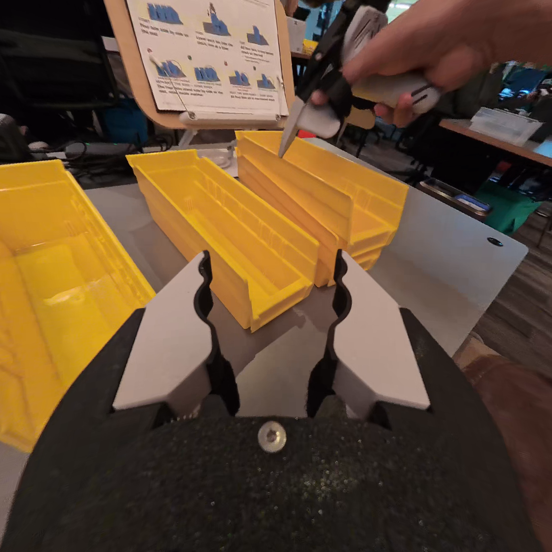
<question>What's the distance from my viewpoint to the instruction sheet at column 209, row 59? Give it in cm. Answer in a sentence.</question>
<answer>Measured from the camera, the instruction sheet at column 209, row 59 is 41.2 centimeters away.</answer>
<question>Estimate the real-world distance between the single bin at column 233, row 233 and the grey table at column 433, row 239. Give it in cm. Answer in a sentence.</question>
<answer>The real-world distance between the single bin at column 233, row 233 and the grey table at column 433, row 239 is approximately 44.5 centimeters.</answer>
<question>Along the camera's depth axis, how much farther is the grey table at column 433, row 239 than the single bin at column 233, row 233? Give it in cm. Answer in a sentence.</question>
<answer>From the camera, the grey table at column 433, row 239 is more distant than the single bin at column 233, row 233 by 14.7 centimeters.</answer>
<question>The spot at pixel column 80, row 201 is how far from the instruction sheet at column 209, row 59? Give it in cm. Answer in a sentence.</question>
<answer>The direct distance between the instruction sheet at column 209, row 59 and the spot at pixel column 80, row 201 works out to 35.0 centimeters.</answer>
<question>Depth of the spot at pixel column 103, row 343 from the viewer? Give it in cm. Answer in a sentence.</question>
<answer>From where the picture was taken, the spot at pixel column 103, row 343 is about 24.3 centimeters away.</answer>
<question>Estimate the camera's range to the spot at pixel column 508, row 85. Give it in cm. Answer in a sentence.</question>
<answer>Relative to the camera, the spot at pixel column 508, row 85 sits at a depth of 272.1 centimeters.</answer>
